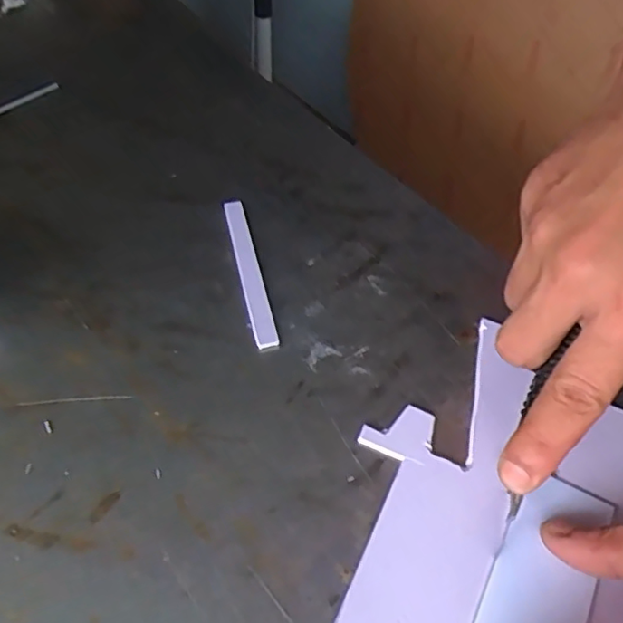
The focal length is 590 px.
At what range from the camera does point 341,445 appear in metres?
0.278

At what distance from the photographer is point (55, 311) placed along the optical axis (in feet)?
1.057

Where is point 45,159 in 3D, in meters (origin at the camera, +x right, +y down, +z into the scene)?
(-0.177, -0.101, 0.392)

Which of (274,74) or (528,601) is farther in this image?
(274,74)

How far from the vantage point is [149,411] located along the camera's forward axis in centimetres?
28.5

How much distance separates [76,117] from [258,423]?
27.4 centimetres

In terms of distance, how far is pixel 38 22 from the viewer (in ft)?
1.841

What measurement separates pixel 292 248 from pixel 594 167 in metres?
0.177

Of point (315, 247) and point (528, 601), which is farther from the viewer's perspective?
point (315, 247)

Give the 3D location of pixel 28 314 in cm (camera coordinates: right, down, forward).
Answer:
(-15.4, 0.2, 32.1)

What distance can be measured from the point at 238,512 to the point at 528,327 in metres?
0.145

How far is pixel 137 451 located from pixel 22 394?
68mm

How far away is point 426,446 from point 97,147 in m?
0.288

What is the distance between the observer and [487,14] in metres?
1.091

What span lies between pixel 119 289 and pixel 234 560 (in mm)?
163

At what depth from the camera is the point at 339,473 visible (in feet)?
0.887

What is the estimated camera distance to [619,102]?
0.220 meters

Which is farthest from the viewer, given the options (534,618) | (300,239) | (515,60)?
(515,60)

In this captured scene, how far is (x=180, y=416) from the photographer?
28.3 cm

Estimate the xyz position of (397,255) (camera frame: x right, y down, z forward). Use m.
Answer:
(0.051, -0.033, 0.351)

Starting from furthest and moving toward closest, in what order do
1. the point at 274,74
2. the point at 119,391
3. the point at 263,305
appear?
the point at 274,74 > the point at 263,305 > the point at 119,391

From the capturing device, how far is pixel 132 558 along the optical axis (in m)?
0.247

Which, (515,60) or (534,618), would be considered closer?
(534,618)
